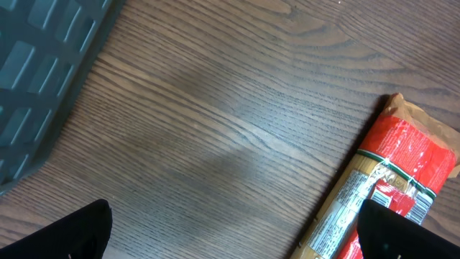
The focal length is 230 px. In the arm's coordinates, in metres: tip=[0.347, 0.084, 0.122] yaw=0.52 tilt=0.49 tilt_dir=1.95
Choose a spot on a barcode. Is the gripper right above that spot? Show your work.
Barcode: pixel (424, 201)
Going straight down, the gripper lands at: (219, 168)
Error right in the picture ≈ 0.183 m
Error up in the picture ≈ -0.026 m
Picture right, in the arm's axes = (cos(yaw), sin(yaw)) = (cos(0.52), sin(0.52)) = (0.868, 0.497)
Picture up, in the arm's axes = (-sin(yaw), cos(yaw)) = (-0.497, 0.868)
Move = error right × picture right + error up × picture up = 0.183 × (0.868, 0.497) + (-0.026) × (-0.497, 0.868) = (0.172, 0.068) m
Target = tip + move = (0.347, 0.084) + (0.172, 0.068) = (0.519, 0.152) m
Length of the move = √(0.172² + 0.068²) = 0.185 m
Lined up (within 0.02 m)? 0.185 ≥ 0.02, so no
